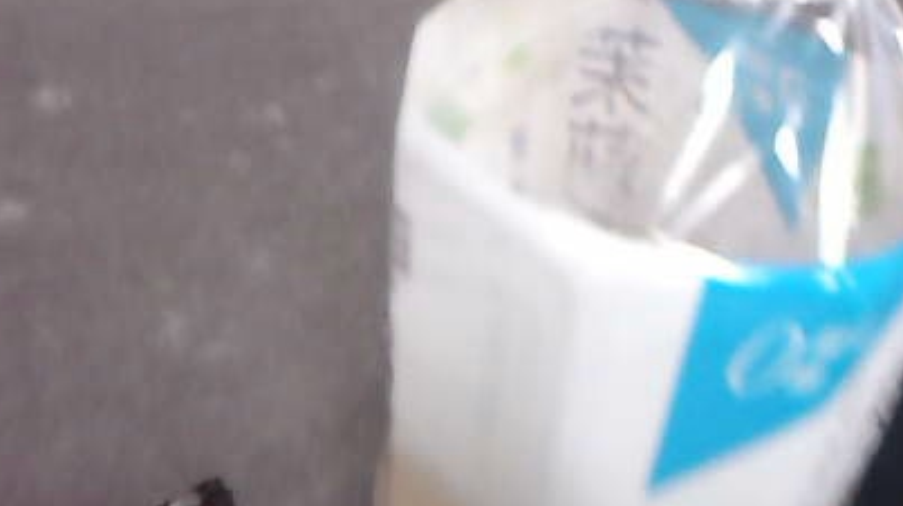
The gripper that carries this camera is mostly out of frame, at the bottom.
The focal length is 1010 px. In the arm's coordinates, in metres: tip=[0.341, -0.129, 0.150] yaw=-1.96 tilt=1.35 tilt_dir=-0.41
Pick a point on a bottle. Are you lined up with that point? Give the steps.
Bottle: at (691, 189)
Spot straight below the gripper: (598, 503)
Gap right in the image ≈ 0.005 m
Gap up in the image ≈ -0.002 m
Image right, in the arm's axes = (cos(yaw), sin(yaw)) = (cos(-1.96), sin(-1.96)) = (-0.379, -0.925)
Image up, in the arm's axes = (-sin(yaw), cos(yaw)) = (0.925, -0.379)
Move = gap right × image right + gap up × image up = 0.005 × (-0.379, -0.925) + (-0.002) × (0.925, -0.379) = (-0.004, -0.004) m
New position = tip + move = (0.341, -0.129) + (-0.004, -0.004) = (0.337, -0.133) m
Distance to move = √((-0.004)² + (-0.004)²) = 0.006 m
Lined up (within 0.02 m)? 0.006 < 0.02, so yes
